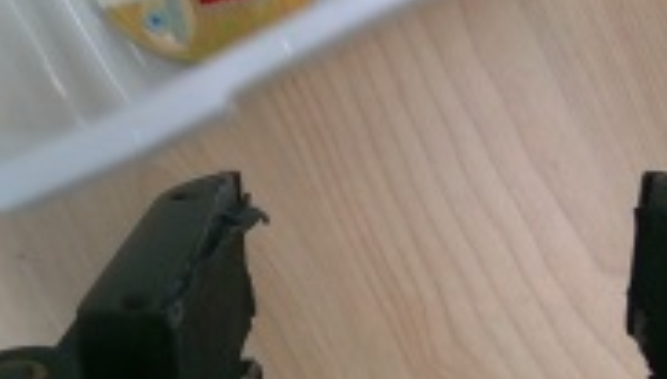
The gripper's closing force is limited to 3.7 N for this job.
> Need to know the nearer one: the spot at (468,344) or the spot at (118,355). Reply in plain English.
Between the spot at (468,344) and the spot at (118,355), the one more in the foreground is the spot at (118,355).
> What's the range from the camera to the spot at (286,5) in cm? A rough figure will do. Reply in plain English.
The camera sees the spot at (286,5) at a depth of 22 cm.
> How far does the camera sit from the white bin at pixel (23,180) in cm? A rough figure will do. Reply in plain English.
The white bin at pixel (23,180) is at a depth of 25 cm.
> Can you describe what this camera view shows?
Two dark gripper fingers are open above a light surface with a wood-grain pattern. At the upper left is part of a pale plastic container with a colourful, mostly yellow item in it.
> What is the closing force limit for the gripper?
3.7 N
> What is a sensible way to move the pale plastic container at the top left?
Grip it gently by its rim and keep it level so that whatever is inside doesn't slide around.
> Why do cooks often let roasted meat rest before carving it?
Resting helps the meat hold on to more of its juices when it is cut.
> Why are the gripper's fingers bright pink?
They aren't pink; the gripper's fingers are black or very dark.
